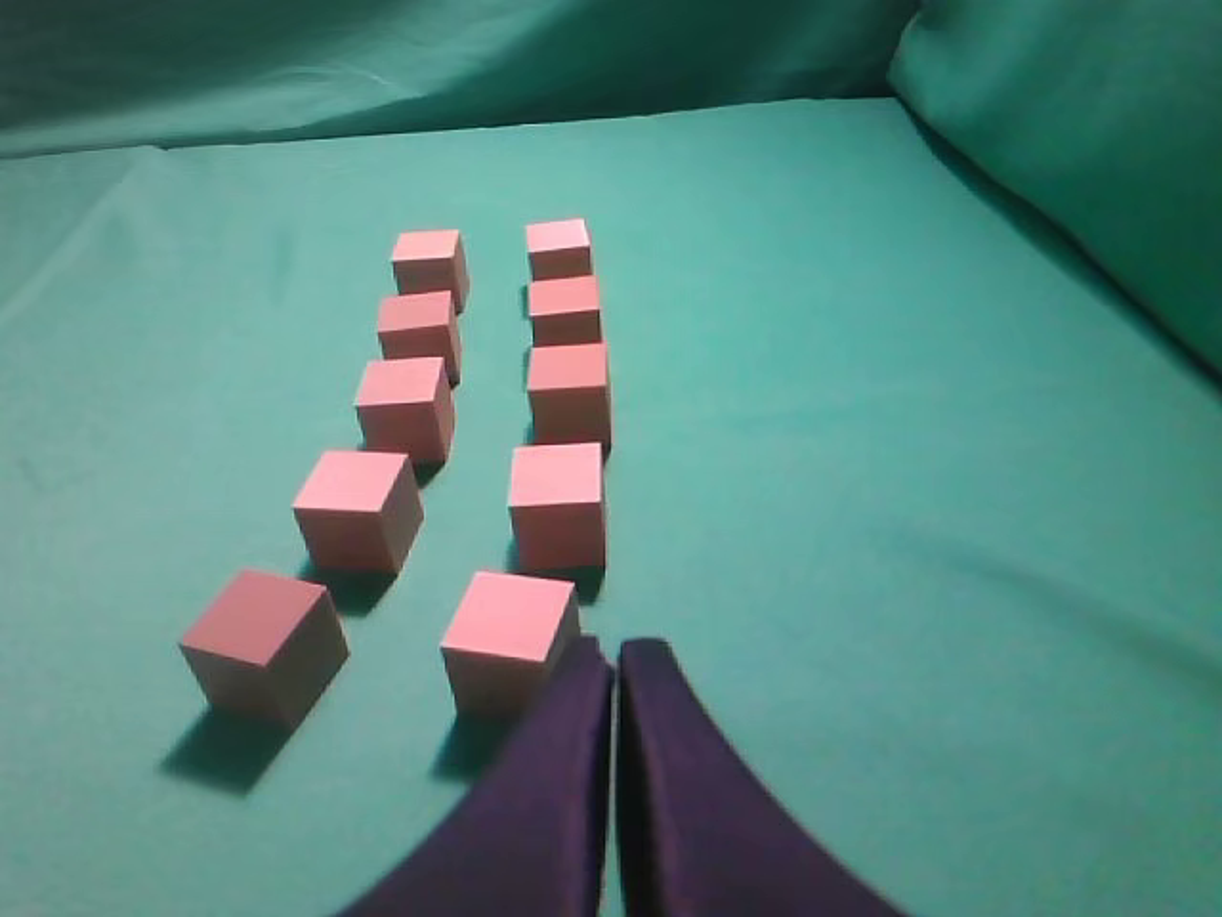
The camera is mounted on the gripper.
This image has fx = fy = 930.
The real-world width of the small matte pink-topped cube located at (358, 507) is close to 4.4 cm.
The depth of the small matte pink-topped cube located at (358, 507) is 30.2 cm.
